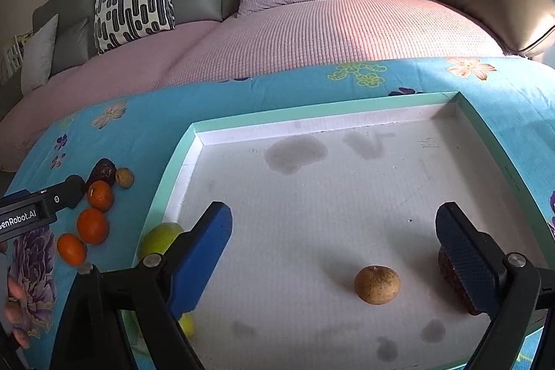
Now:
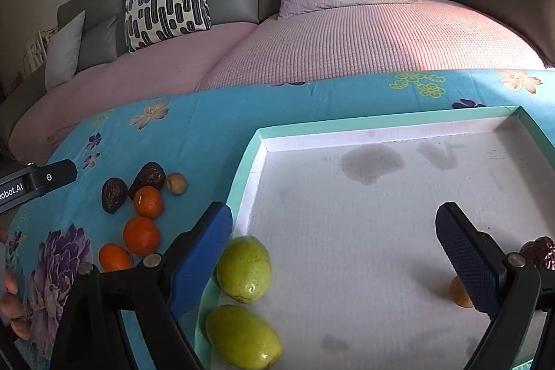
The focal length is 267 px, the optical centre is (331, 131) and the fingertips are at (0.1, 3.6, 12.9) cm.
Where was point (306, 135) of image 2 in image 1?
[236, 128]
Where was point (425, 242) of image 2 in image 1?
[337, 233]
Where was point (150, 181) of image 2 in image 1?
[102, 176]
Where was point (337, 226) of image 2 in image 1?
[253, 215]
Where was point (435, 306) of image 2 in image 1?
[343, 300]
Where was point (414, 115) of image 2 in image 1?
[343, 104]
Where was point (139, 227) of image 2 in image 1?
[89, 218]
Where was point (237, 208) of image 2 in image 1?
[167, 198]
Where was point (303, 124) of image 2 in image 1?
[233, 117]
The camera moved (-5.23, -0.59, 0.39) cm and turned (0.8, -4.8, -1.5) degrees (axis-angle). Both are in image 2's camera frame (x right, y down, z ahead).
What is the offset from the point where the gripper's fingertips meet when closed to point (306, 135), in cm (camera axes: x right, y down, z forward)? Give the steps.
In image 1: (236, 128)
Lens distortion: too large to triangulate
Depth by eye ≈ 26.9 cm
Right of the camera = (x - centre x) · depth / focal length = (306 - 331) · 26.9 / 267 = -2.5 cm
Down from the camera = (y - centre y) · depth / focal length = (135 - 131) · 26.9 / 267 = 0.4 cm
Offset = (right, down, depth) - fingertips = (-2.5, 0.4, 26.9) - (0.1, 3.6, 12.9) = (-2.6, -3.2, 14.0) cm
Between the fingers? no
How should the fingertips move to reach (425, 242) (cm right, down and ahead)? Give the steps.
In image 1: (337, 233)
Lens distortion: too large to triangulate
Depth by eye ≈ 17.9 cm
Right of the camera ≈ 7.0 cm
Down from the camera ≈ 8.4 cm
Offset = (right, down, depth) - fingertips = (7.0, 8.4, 17.9) - (0.1, 3.6, 12.9) = (6.9, 4.8, 5.0) cm
Between the fingers? no
